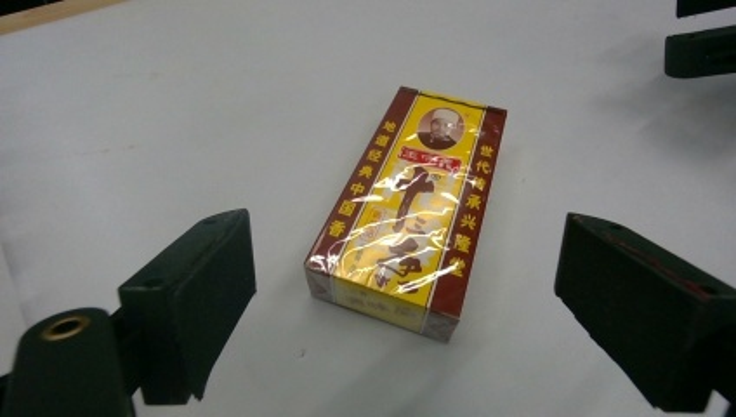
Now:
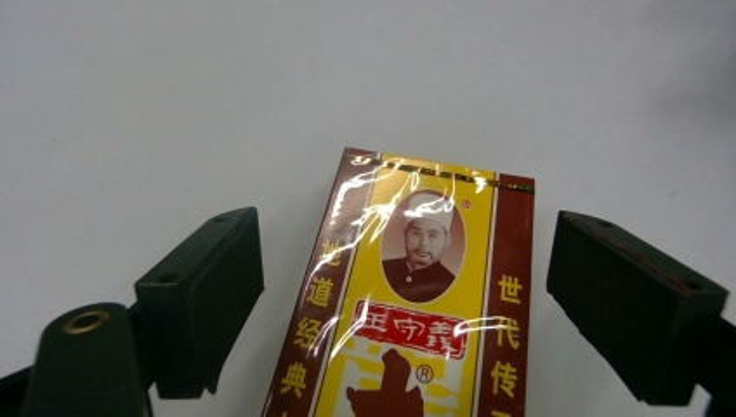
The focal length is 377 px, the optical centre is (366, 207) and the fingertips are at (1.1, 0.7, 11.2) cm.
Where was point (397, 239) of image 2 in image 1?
[426, 125]
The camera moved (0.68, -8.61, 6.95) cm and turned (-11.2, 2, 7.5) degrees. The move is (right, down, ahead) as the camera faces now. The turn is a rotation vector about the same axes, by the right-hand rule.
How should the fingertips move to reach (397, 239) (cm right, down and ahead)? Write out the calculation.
Match in image 1: (426, 125)
Lens distortion: small
Without the rotation = (426, 125) rotated by (11.2, -2, -7.5) degrees = (399, 37)
Disparity in y = 37 - 239 = -202 px
Pixels from centre = 37 - 207 = -170 px
Depth = (focal length * move down - pixels from centre * move ahead) / disparity = (377 * (-8.61) - (-170) * 6.95) / (-202) = (-3245.97 - (-1181.5)) / (-202) = -2064.47 / (-202) = 10.2 cm
Right of the camera = (x - centre x) * depth / focal length = (397 - 366) * 10.2 / 377 = 0.8 cm
Down from the camera = (y - centre y) * depth / focal length = (239 - 207) * 10.2 / 377 = 0.9 cm
From the fingertips = (right, down, depth) - fingertips = (0.8, 0.9, 10.2) - (1.1, 0.7, 11.2) = (-0.3, 0.2, -1.0) cm
Is that point where the fingertips would close? yes
